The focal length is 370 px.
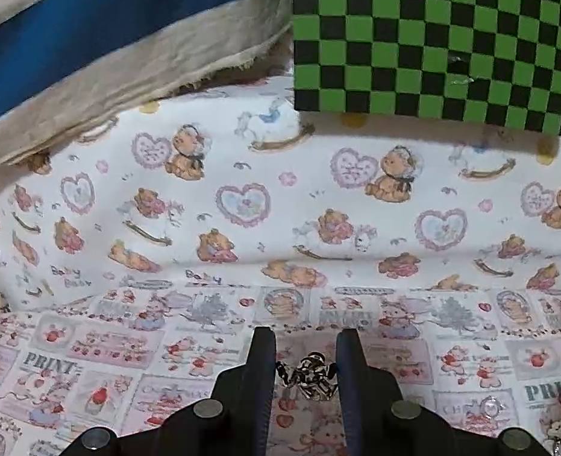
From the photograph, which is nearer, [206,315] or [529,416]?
[529,416]

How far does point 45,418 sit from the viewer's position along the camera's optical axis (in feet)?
0.581

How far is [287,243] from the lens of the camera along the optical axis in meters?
0.253

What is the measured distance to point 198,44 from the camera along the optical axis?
0.724ft

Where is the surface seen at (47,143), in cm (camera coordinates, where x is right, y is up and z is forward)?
(-17.4, 6.4, 23.1)

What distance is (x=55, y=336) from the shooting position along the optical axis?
0.241 meters

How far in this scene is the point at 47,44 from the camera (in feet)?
0.589

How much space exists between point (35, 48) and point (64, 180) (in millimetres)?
107

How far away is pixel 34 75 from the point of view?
18.8cm

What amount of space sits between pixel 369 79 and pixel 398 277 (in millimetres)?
152

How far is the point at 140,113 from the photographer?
8.98 inches

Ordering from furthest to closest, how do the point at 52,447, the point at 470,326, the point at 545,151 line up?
the point at 470,326, the point at 545,151, the point at 52,447

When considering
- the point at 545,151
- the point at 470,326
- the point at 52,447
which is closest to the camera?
the point at 52,447

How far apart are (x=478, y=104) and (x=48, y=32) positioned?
0.260 meters

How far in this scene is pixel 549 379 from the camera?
0.580 ft

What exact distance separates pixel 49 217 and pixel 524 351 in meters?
0.377

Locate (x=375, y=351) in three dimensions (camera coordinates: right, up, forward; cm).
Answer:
(5.7, -7.5, 21.1)

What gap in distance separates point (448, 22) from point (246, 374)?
0.180 m

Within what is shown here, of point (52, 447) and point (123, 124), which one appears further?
point (123, 124)

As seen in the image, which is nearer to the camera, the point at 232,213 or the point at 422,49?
the point at 422,49

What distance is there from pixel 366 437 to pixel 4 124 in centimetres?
28.0

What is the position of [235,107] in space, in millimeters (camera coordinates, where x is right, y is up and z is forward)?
(-28, 75, 220)

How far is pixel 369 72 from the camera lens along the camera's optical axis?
17.4 cm
